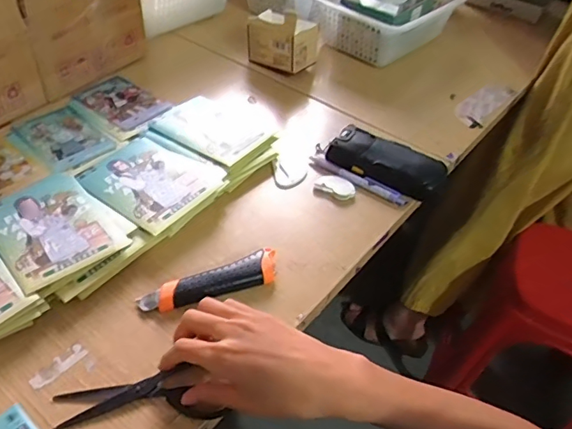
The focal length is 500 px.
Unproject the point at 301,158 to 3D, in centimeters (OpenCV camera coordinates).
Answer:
(2.1, -7.6, 68.1)

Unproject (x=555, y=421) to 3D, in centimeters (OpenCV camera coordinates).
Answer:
(73.3, 56.3, 136.1)

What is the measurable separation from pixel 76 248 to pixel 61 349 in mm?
101

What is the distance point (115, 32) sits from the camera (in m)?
0.762

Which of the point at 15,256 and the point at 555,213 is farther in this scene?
the point at 555,213

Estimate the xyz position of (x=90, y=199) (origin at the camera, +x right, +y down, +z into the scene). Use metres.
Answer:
(-0.218, -0.017, 0.550)

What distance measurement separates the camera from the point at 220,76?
0.849 metres

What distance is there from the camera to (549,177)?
3.252 feet

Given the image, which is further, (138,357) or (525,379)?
(525,379)

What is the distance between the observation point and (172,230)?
537 mm

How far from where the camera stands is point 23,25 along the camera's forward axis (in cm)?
63.9

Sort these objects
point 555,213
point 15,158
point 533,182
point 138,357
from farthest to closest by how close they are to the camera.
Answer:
1. point 555,213
2. point 533,182
3. point 15,158
4. point 138,357

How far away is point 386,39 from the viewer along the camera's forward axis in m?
0.839

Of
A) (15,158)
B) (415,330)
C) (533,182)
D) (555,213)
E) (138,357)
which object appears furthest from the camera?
(415,330)

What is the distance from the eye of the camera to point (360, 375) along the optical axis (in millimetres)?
387

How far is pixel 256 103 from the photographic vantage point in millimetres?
783

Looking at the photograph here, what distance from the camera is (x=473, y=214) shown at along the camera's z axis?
42.68 inches

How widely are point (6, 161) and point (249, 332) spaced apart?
43.3 centimetres

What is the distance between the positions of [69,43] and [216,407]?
557 mm

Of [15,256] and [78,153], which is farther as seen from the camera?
[78,153]

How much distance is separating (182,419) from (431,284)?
2.724ft

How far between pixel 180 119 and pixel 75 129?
0.146 m

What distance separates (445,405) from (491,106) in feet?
1.940
